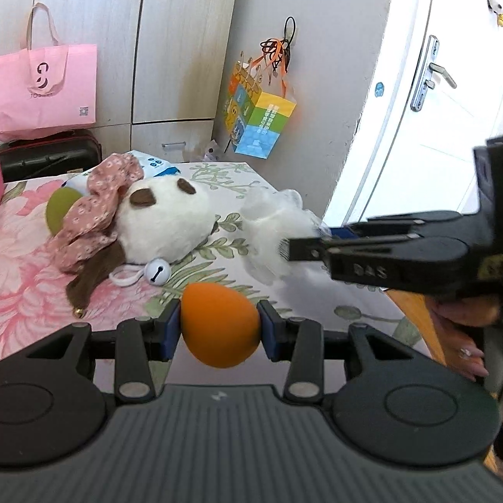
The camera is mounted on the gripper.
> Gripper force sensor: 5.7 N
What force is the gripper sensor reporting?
5.7 N
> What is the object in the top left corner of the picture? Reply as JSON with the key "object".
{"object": "pink bag"}
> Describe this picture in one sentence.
A black gripper holds a rounded orange object over a floral-covered surface with a plush toy on it, while a hand holds another black gripper on the right.
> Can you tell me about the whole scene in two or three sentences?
This is an indoor room with a surface covered in floral fabric, on which lie a white and brown plush toy and a crumpled, whitish translucent item. In front, a black gripper has a rounded orange object between its jaws, and a second black gripper is held by a hand on the right. Behind are pale cabinets, a pink bag, a colorful bag hanging on the wall and a white door.
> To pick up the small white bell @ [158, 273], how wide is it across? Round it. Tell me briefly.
A grasp on the small white bell @ [158, 273] requires a jaw opening of about 0.02 m.
